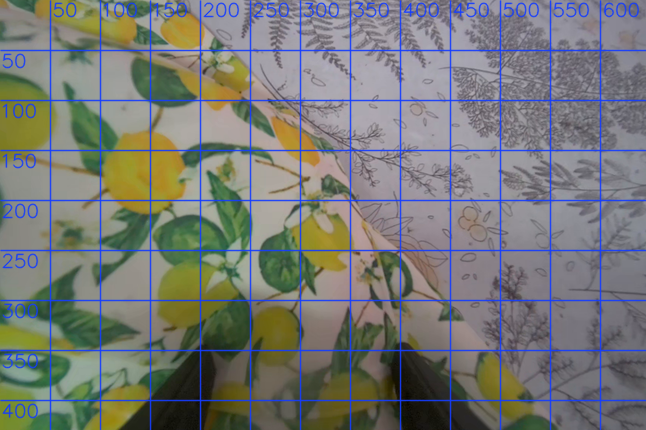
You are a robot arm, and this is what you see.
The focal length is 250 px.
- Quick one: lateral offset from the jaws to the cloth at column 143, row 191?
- 54 millimeters left, approximately.
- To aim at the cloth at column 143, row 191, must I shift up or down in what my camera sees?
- Up, toward the cloth at column 143, row 191.
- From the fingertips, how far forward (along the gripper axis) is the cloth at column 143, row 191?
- Around 16 millimeters to go.
